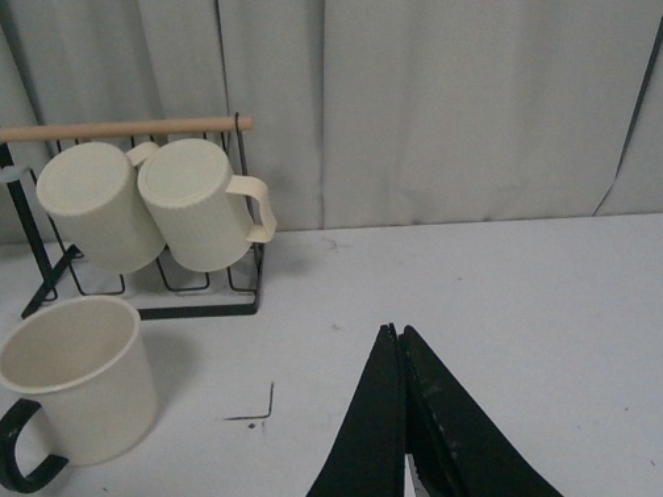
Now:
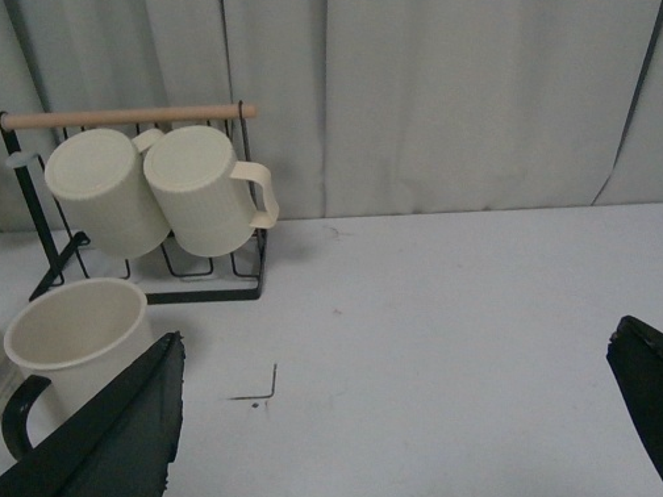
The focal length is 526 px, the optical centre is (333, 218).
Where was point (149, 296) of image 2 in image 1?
[143, 312]
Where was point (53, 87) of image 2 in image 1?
[46, 98]
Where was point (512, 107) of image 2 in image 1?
[512, 117]
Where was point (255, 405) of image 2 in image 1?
[252, 426]
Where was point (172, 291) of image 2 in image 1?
[168, 306]
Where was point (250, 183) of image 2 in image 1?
[247, 197]
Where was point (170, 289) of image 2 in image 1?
[165, 305]
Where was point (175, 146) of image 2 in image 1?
[170, 160]
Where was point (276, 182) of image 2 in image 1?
[273, 194]
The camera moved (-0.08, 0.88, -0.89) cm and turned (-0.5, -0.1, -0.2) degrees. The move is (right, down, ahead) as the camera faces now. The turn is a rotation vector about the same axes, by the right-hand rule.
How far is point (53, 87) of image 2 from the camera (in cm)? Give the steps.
In image 1: (46, 98)
Lens distortion: small
With the camera's turn undone = (46, 98) rotated by (0.5, 0.1, 0.2) degrees = (47, 92)
Shift in x = 47 - 53 = -6 px, too small to triangulate
Depth by eye: about 53.6 cm
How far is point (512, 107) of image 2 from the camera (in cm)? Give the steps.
In image 1: (512, 117)
Lens distortion: small
With the camera's turn undone = (512, 117) rotated by (0.5, 0.1, 0.2) degrees = (514, 113)
Shift in y = 113 - 107 = 6 px, too small to triangulate
Depth by eye: about 56.6 cm
